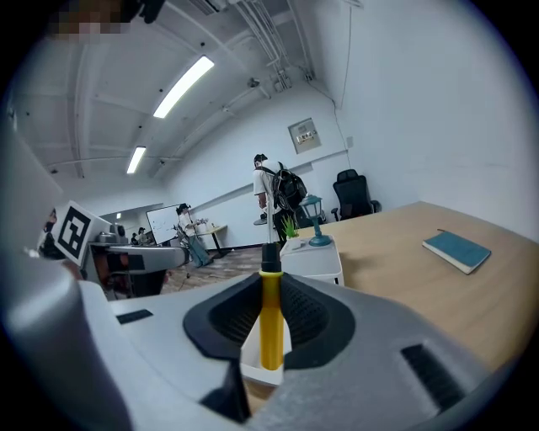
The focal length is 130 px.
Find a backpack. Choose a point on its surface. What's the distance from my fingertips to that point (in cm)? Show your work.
Where the fingertips would meet: pixel (262, 270), depth ~ 10.7 cm
Backpack: pixel (289, 190), depth ~ 122.9 cm
Ahead = object depth - fingertip depth = 122.9 - 10.7 = 112.2 cm
Right of the fingertips ~ 19.4 cm
Down from the fingertips ~ -25.5 cm
Straight-line distance = sqrt(ahead**2 + right**2 + down**2) = sqrt(112.2**2 + 19.4**2 + (-25.5)**2) = 116.7 cm
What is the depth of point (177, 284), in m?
1.978
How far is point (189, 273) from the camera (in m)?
2.399
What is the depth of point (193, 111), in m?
2.009
